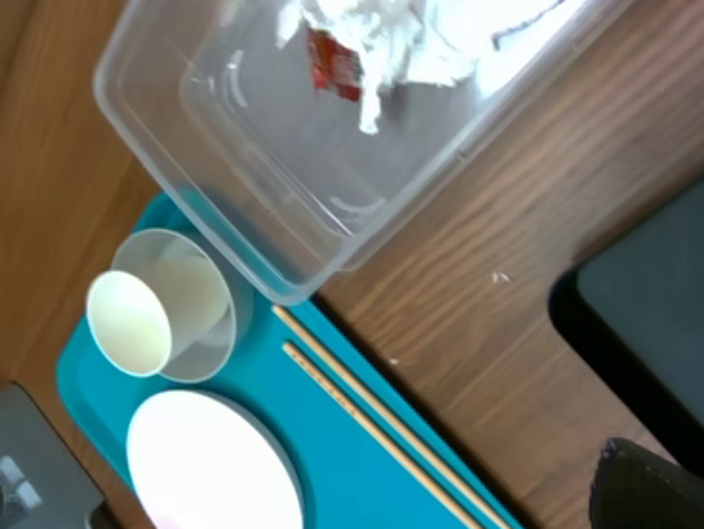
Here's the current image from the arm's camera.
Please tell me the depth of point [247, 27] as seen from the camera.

41.5 cm

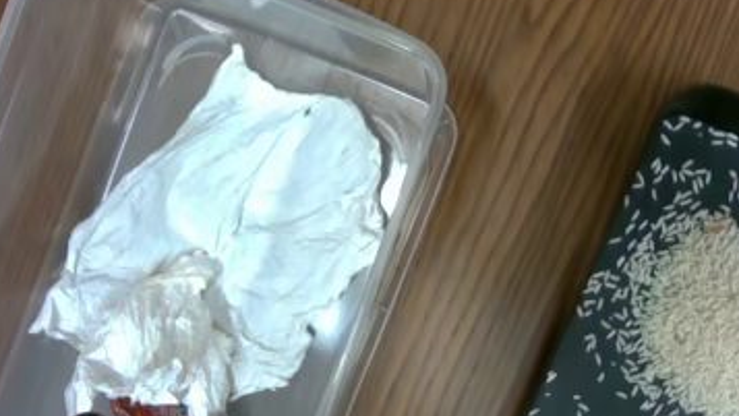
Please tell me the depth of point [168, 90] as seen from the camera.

38.9 cm

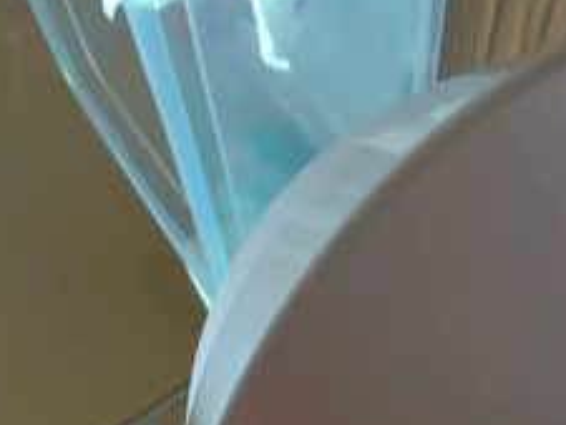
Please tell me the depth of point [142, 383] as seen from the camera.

123.8 cm

